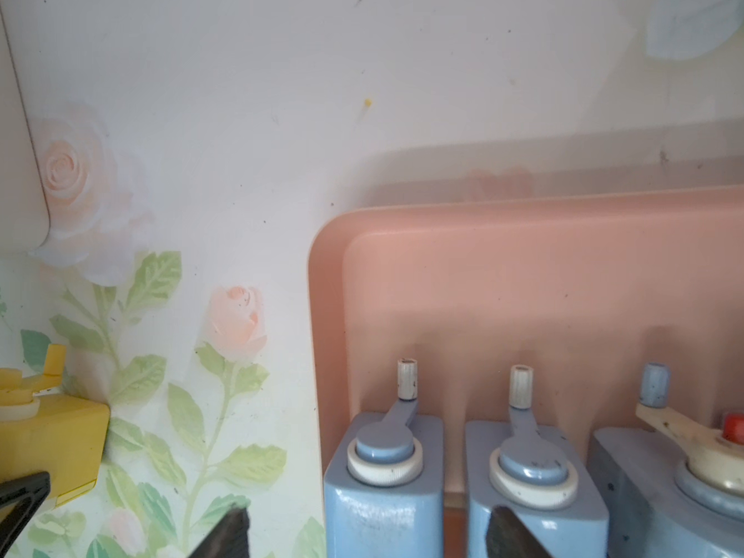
the pink tray at (595, 279) left or right of hand: Right.
remaining stroke from fingertips to the pink tray at (595, 279): 12.3 centimeters.
the pink tray at (595, 279) offset above or below gripper aim (wrist camera): Up: 1.3 centimeters.
